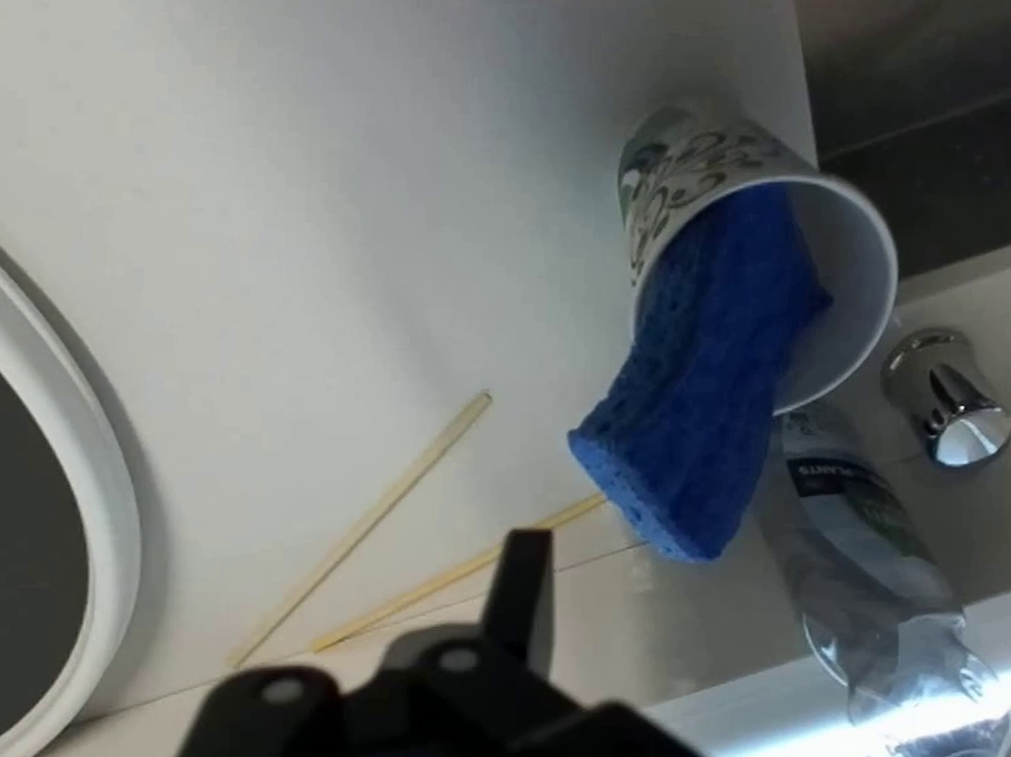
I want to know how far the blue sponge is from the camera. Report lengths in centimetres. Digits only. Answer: 28.3
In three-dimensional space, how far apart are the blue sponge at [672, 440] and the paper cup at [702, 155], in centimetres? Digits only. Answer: 10.0
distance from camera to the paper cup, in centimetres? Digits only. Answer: 31.6
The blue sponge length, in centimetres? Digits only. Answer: 11.0
